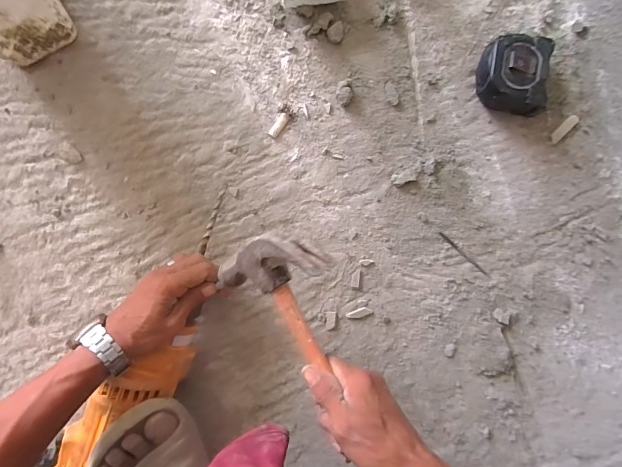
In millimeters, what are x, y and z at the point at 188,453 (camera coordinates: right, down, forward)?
(-132, 239, 387)

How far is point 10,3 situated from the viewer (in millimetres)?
357

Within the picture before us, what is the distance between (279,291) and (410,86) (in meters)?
0.31

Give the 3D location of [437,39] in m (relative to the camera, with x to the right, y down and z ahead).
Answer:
(0.158, -0.239, 0.458)

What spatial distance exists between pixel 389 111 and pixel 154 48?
0.964 feet

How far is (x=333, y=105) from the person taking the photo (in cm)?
45.4

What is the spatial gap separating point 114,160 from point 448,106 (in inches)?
16.17

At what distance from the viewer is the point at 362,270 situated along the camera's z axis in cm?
45.1

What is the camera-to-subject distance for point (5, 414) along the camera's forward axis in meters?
0.28

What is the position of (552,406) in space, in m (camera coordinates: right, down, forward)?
(0.317, 0.227, 0.456)

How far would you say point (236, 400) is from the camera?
0.45 meters

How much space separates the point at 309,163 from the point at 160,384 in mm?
300

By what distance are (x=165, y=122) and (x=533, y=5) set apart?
0.48 metres

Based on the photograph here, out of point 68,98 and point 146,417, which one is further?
point 68,98

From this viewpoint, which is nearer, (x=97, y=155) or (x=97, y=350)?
(x=97, y=350)

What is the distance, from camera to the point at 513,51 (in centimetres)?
41.7

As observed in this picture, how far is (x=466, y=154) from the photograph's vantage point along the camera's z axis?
45.5 cm

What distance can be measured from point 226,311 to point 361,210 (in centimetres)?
20.9

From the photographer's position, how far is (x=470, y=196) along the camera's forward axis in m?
0.46

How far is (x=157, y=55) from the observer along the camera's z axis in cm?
45.4
